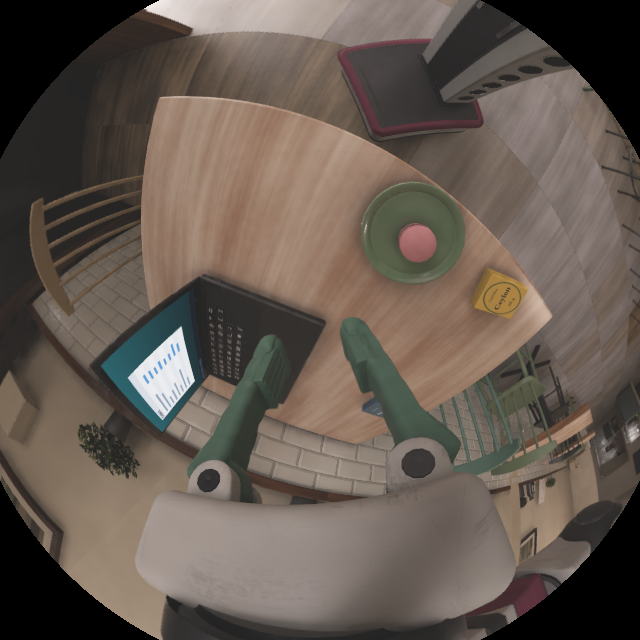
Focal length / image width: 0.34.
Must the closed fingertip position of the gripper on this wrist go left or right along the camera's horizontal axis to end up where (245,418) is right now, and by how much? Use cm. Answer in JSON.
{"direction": "left", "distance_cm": 2.8}

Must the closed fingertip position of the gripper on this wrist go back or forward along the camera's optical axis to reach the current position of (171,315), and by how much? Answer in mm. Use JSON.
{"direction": "forward", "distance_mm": 146}

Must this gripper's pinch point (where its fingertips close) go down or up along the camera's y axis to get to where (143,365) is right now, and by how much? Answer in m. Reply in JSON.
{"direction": "down", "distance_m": 0.053}

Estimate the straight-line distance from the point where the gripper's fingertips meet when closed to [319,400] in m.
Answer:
0.435

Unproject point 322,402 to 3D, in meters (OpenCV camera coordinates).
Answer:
(0.006, 0.213, 0.531)

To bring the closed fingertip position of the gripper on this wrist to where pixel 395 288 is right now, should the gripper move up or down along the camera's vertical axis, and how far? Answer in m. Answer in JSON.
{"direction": "up", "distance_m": 0.062}

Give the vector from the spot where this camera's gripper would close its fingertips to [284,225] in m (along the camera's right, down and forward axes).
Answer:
(-0.042, -0.139, 0.122)

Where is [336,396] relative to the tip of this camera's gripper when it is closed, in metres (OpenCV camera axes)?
(0.044, 0.168, 0.364)

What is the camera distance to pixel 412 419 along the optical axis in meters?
0.060

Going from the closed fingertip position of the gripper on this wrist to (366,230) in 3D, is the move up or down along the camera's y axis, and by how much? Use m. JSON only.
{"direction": "up", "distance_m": 0.120}

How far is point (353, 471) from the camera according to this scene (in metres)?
0.654

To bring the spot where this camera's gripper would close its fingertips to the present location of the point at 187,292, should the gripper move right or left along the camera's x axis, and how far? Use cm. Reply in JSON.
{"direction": "left", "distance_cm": 20.6}

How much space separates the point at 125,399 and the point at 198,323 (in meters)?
0.201

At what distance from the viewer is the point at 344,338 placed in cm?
12.1

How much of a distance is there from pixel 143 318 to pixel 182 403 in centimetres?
30.6

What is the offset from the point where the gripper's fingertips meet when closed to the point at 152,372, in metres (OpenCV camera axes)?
(-0.277, 0.071, 0.144)

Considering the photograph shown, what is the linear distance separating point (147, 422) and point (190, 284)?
293 millimetres

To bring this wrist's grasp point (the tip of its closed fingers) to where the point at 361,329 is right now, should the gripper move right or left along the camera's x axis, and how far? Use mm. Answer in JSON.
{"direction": "right", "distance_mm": 26}

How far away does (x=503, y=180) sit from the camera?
0.600m

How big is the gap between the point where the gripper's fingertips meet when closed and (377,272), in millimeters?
183
